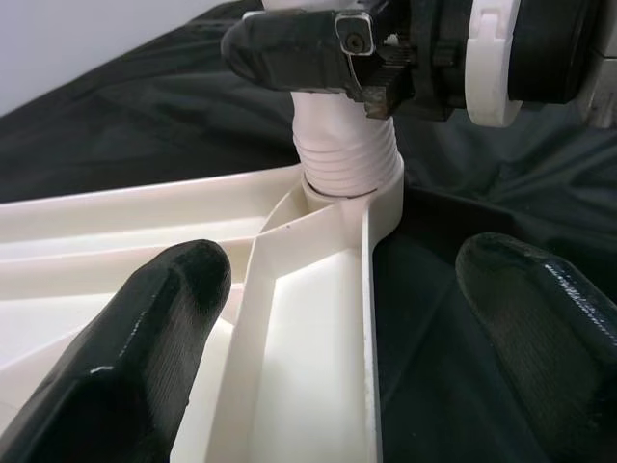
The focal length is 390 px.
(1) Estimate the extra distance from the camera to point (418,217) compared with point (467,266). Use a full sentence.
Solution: The depth of point (418,217) exceeds that of point (467,266) by 5.6 inches.
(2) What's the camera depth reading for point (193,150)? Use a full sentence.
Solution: The z-distance from the camera to point (193,150) is 13.7 inches.
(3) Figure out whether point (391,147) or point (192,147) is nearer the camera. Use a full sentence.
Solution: Looking at point (192,147) and point (391,147), the camera sits closer to point (391,147).
